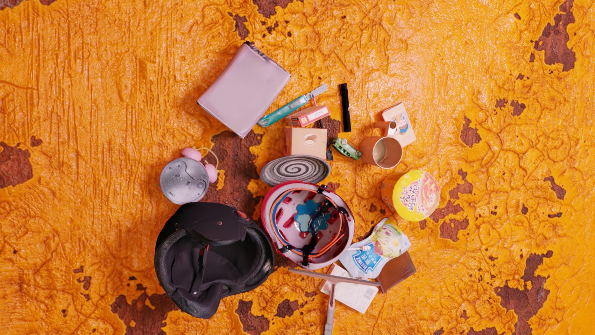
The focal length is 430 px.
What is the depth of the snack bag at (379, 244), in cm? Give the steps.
Opposite edges: (350, 273), (400, 229)
Physical size: about 18.9 cm
Size in pixels = sqrt((400 - 350)^2 + (273 - 229)^2) = 67 px
Distance from the camera = focal length * physical size / size in pixels = 430 * 18.9 / 67 = 121.3 cm
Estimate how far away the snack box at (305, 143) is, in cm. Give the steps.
Opposite edges: (284, 143), (326, 143)
Physical size: about 11.0 cm
Size in pixels = 326 - 284 = 42 px
Distance from the camera = focal length * physical size / size in pixels = 430 * 11.0 / 42 = 112.6 cm
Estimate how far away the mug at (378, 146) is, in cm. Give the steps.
Opposite edges: (384, 121), (384, 168)
Physical size: about 12.6 cm
Size in pixels = 168 - 121 = 47 px
Distance from the camera = focal length * physical size / size in pixels = 430 * 12.6 / 47 = 115.3 cm
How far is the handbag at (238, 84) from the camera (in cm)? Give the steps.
Opposite edges: (269, 57), (219, 121)
Physical size: about 19.9 cm
Size in pixels = sqrt((269 - 219)^2 + (121 - 57)^2) = 81 px
Distance from the camera = focal length * physical size / size in pixels = 430 * 19.9 / 81 = 105.6 cm
